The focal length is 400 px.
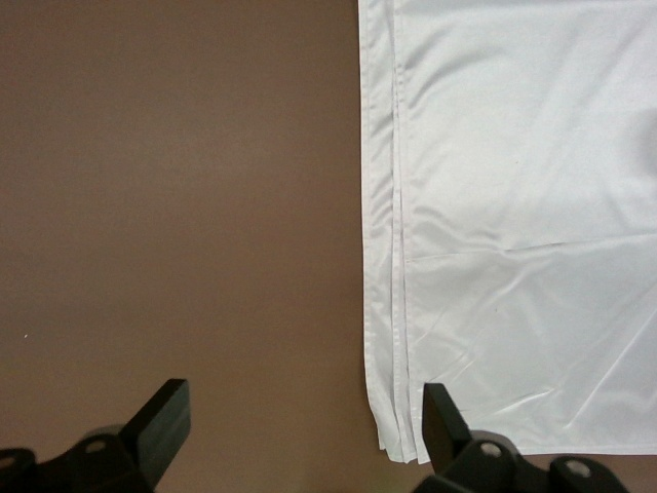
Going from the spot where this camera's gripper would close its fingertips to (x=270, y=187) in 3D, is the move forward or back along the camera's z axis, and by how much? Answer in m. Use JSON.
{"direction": "forward", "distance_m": 0.393}

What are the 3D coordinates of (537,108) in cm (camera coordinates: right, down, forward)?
(27.9, -19.3, 53.5)

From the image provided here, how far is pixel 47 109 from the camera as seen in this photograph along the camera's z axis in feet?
1.764

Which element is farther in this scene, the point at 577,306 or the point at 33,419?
the point at 33,419

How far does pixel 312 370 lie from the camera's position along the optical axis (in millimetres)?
605

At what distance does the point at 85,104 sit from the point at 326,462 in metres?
0.638

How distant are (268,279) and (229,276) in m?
0.057

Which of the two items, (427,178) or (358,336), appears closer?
(427,178)

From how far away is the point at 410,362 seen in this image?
0.597 meters

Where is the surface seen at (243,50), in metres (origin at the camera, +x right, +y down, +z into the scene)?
(-0.117, -0.266, 0.525)

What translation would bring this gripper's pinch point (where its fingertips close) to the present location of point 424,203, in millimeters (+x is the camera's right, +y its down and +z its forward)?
(140, -128, 394)

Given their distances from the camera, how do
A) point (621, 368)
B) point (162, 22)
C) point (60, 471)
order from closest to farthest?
point (60, 471) → point (162, 22) → point (621, 368)

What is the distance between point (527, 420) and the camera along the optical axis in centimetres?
61.6

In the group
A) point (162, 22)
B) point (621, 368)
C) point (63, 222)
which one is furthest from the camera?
point (621, 368)

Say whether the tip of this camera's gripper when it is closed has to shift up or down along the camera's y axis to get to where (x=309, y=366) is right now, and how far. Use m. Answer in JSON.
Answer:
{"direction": "down", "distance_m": 0.113}

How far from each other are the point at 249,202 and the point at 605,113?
50.2cm

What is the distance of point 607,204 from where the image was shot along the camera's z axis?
0.559m

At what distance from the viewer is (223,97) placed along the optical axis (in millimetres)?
535

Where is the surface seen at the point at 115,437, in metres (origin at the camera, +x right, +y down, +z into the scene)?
(-0.061, 0.053, 0.112)

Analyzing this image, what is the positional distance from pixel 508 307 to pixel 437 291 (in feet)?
0.359

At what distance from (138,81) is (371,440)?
62.5cm

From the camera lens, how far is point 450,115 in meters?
0.537

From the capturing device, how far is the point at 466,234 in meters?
0.566

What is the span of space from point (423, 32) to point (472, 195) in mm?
226

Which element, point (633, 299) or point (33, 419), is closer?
point (633, 299)

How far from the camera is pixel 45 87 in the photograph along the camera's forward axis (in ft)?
1.748

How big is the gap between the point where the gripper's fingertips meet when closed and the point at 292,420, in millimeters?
502
